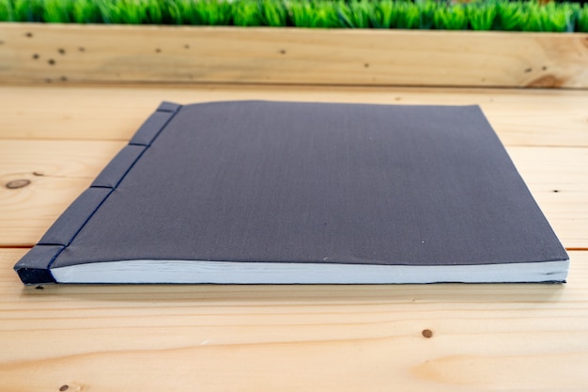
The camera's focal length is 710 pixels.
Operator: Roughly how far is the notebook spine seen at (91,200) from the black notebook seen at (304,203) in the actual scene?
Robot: ~9.8 cm
